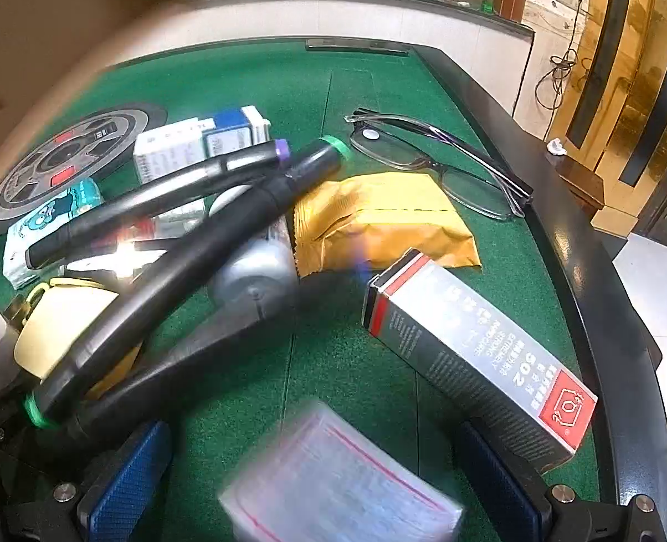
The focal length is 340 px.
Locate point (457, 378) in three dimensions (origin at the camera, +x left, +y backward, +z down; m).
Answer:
(-0.047, -0.118, 0.039)

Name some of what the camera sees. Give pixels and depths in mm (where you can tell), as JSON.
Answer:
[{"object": "yellow packet", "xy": [380, 221], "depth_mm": 155}, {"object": "blurred clear bag", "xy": [340, 510]}, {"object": "grey glue box", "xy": [480, 361], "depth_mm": 109}, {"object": "round grey control panel", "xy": [64, 160], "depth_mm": 261}]

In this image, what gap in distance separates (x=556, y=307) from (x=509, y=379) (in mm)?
93

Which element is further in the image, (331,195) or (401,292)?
(331,195)

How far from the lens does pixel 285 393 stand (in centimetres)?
12.8

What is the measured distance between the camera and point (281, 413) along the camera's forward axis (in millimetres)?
123

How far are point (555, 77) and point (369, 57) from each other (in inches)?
42.18

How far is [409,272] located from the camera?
0.13 meters

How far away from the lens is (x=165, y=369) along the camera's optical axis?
0.351 feet

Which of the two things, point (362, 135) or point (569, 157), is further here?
point (569, 157)

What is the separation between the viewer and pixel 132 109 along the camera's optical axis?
33.4 centimetres

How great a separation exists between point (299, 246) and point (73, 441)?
0.13m

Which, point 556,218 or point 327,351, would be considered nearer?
point 327,351

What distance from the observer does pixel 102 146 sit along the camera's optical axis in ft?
0.89

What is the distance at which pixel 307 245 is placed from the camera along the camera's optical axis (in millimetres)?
152

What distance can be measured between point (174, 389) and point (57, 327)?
0.234 ft

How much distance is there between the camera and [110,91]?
409 mm

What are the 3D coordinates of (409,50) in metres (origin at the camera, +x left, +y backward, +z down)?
(-0.141, -0.520, -0.406)
